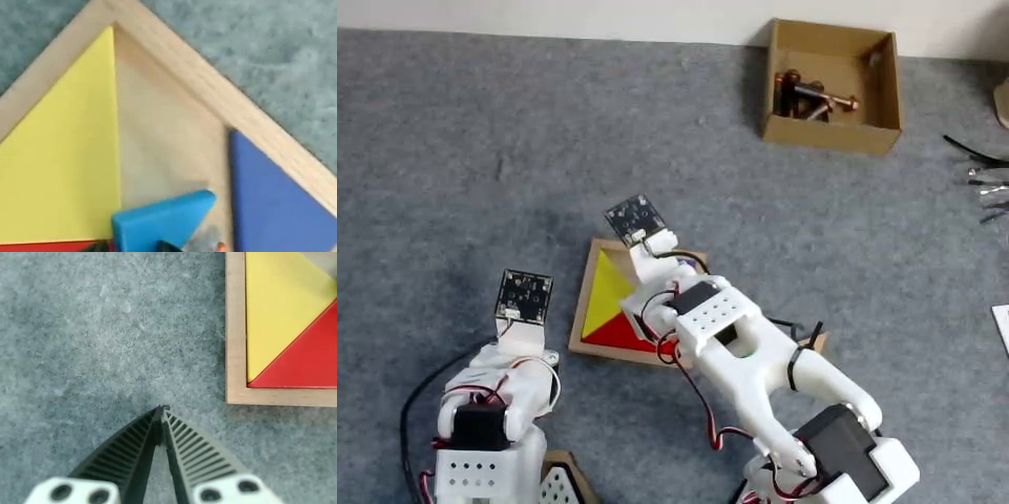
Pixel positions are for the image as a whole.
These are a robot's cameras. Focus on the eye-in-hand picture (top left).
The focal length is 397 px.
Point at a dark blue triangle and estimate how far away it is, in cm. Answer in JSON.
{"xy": [274, 225], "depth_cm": 12.7}
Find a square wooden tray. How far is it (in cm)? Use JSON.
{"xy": [168, 137], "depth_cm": 13.4}
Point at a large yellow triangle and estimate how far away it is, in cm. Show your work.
Pixel: (41, 182)
Endpoints: (7, 135), (110, 229)
Span in pixels = √((110 - 7)² + (229 - 135)²) = 139 px
Physical span ≈ 4.5 cm
Depth = focal length · physical span / span in pixels = 397 · 4.5 / 139 = 12.9 cm
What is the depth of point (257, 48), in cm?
13.7
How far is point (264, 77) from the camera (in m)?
0.136
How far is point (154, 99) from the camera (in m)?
0.134
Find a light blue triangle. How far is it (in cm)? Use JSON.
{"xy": [155, 225], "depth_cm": 12.1}
